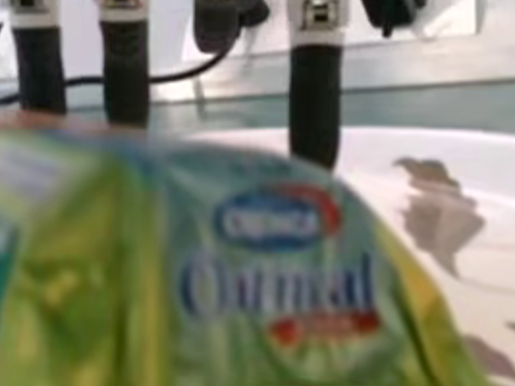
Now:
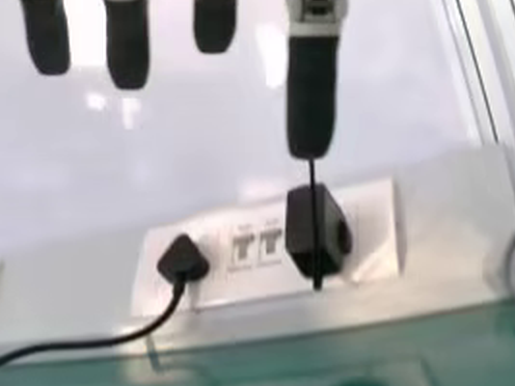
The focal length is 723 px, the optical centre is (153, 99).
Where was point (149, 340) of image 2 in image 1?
[198, 85]
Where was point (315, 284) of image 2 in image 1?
[384, 34]
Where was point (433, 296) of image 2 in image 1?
[509, 60]
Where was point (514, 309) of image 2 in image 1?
out of view
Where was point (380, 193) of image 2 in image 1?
out of view
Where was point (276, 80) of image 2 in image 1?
out of view
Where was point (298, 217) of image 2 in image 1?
out of view
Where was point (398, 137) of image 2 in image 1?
out of view
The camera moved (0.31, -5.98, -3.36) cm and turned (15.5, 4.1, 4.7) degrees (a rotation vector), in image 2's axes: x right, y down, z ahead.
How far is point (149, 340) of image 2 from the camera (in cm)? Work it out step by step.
In image 1: (198, 85)
Lens distortion: too large to triangulate
Estimated depth ≈ 58.7 cm
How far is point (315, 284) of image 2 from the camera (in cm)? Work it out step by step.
In image 1: (384, 34)
Lens distortion: too large to triangulate
Estimated depth ≈ 50.0 cm
